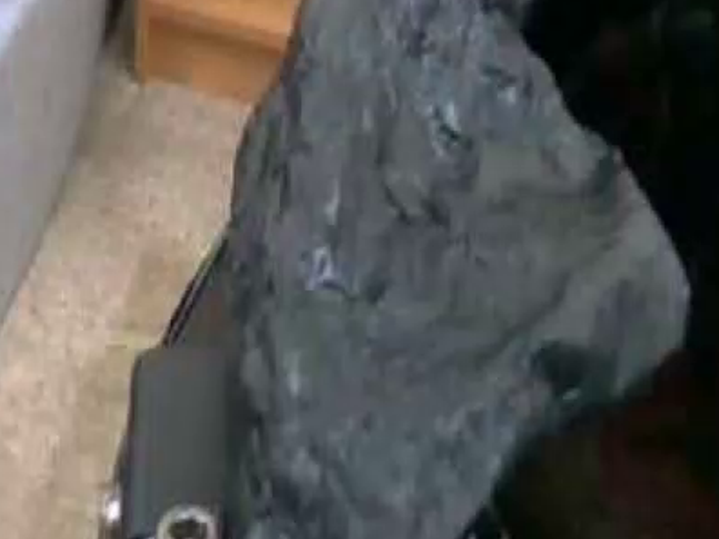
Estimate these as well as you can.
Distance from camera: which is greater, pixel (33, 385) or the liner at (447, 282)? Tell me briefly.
Pixel (33, 385) is the more distant one.
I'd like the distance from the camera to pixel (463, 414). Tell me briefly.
It's roughly 4.0 inches from the lens.
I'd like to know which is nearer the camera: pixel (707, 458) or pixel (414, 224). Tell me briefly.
Pixel (414, 224), it seems.
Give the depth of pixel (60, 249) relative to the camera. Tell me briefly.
I'd estimate 27.4 inches.
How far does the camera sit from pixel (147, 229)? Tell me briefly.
29.0 inches, roughly.
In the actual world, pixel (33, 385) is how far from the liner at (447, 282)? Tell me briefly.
It's about 21.7 inches.
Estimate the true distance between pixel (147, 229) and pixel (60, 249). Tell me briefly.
approx 3.0 inches
